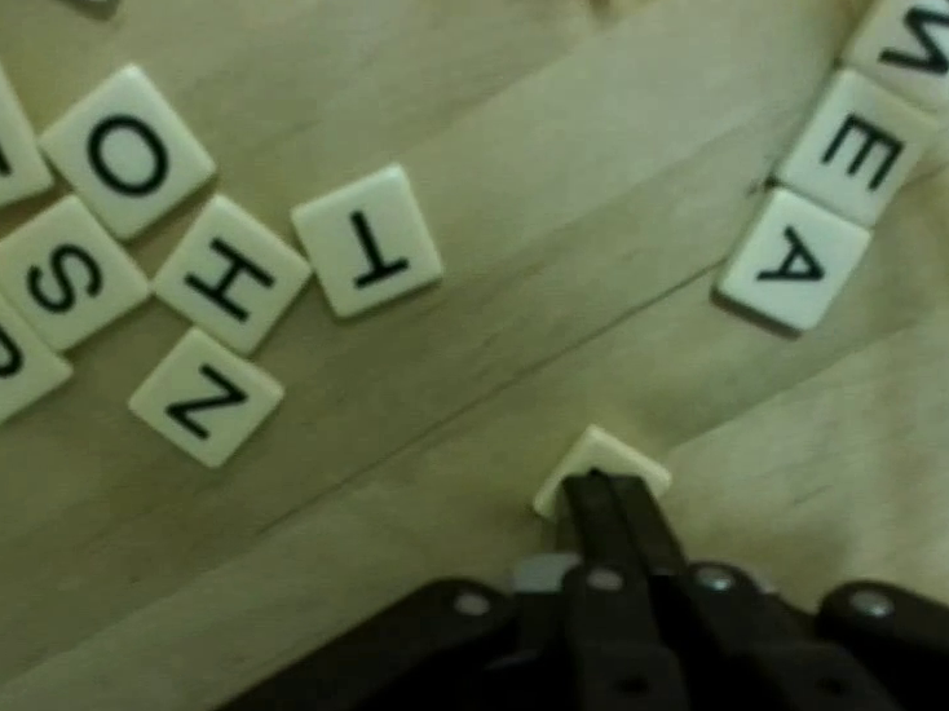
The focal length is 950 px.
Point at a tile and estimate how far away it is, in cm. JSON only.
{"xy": [360, 225], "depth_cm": 14.6}
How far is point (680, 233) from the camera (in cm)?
15.5
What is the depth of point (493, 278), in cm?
15.5
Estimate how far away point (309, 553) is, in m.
0.17
